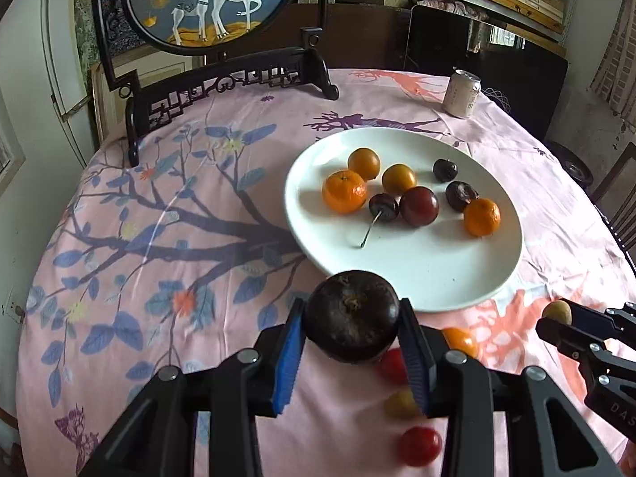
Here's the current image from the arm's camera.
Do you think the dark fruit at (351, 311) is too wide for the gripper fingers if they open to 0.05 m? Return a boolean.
false
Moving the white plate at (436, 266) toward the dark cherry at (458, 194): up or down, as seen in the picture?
up
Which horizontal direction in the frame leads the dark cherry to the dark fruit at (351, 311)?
left
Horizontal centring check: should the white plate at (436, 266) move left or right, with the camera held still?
left
